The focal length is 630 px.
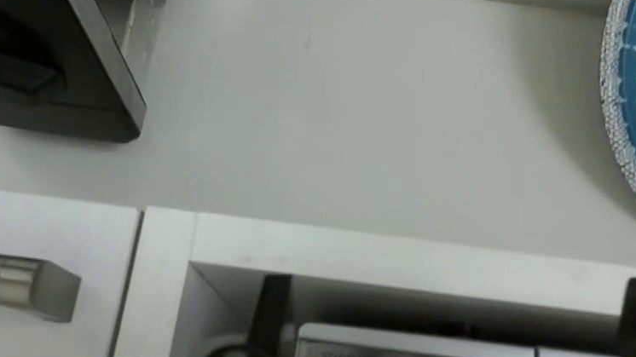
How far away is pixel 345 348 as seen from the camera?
218 millimetres

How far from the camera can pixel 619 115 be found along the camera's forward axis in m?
0.539

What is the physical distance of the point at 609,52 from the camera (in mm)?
530

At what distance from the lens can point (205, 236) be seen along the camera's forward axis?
0.741 ft

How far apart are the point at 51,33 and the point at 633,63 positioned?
460mm

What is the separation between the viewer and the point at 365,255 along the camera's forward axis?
0.718 feet

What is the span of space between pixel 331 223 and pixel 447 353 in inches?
15.39

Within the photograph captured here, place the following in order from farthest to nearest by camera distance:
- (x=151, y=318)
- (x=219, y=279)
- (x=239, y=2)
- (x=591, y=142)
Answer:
(x=239, y=2), (x=591, y=142), (x=219, y=279), (x=151, y=318)

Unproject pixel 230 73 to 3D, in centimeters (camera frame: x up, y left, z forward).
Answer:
(10.6, 8.8, 64.8)

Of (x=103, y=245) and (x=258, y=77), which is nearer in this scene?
(x=103, y=245)

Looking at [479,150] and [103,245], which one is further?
[479,150]

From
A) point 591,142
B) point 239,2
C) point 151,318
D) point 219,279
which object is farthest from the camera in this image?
point 239,2

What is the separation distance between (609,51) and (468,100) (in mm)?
137

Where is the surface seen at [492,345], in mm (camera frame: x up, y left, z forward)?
(-59, -62, 217)

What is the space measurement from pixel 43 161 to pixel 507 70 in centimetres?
47.4

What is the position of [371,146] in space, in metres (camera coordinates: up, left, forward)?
(0.031, -0.053, 0.620)

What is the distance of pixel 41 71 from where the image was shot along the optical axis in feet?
1.612

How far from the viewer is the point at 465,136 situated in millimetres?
614

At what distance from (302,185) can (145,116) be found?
17.0 centimetres

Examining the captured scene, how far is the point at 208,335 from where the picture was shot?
0.908ft

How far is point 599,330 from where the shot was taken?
9.08 inches

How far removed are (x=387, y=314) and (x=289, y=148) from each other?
393 millimetres

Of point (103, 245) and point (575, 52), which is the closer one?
point (103, 245)
